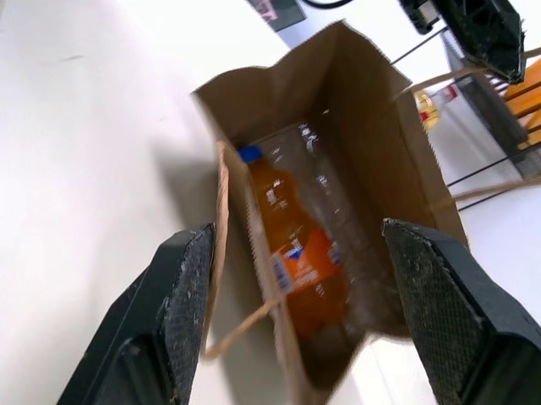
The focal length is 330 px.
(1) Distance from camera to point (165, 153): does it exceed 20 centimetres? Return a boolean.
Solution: true
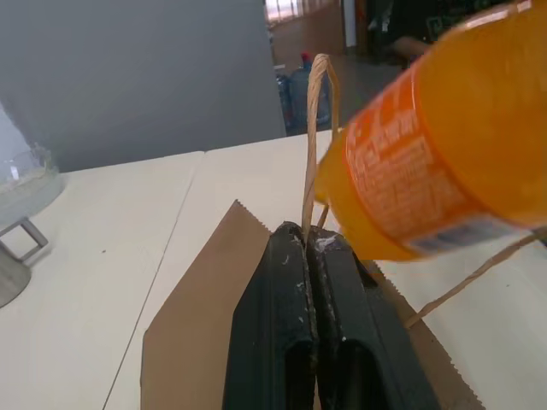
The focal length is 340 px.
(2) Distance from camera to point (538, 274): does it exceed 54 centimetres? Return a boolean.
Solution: false
